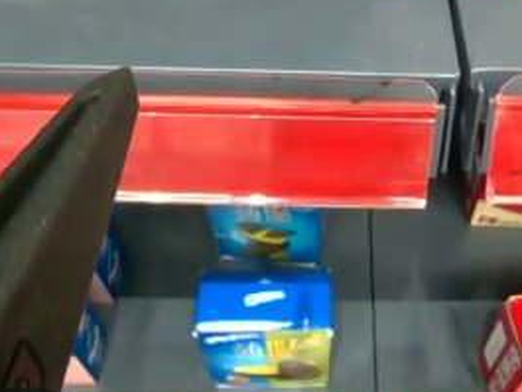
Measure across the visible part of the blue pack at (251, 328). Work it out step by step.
Physical span ≈ 9.9 cm
Opposite edges: (194, 328), (331, 328)
Span in the image = 331 - 194 = 137 px
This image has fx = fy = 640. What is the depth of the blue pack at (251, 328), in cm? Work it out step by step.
Depth = focal length · physical span / span in the image = 640 · 9.9 / 137 = 46.2 cm
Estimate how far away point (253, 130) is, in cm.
22.0
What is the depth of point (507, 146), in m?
0.224
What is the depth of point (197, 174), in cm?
22.8
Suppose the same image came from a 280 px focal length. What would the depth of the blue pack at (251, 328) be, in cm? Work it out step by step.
Depth = focal length · physical span / span in the image = 280 · 9.9 / 137 = 20.2 cm
